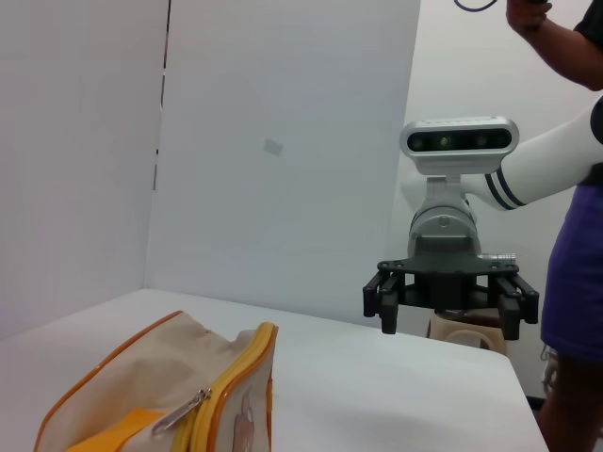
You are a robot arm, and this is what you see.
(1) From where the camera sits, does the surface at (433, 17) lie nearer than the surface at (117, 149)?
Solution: No
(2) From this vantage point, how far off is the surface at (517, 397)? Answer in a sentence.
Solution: I'd say 0.665 metres.
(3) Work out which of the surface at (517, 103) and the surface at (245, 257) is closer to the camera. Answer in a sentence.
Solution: The surface at (245, 257) is the nearer one.
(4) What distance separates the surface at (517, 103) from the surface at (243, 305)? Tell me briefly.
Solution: Around 1.650 metres.
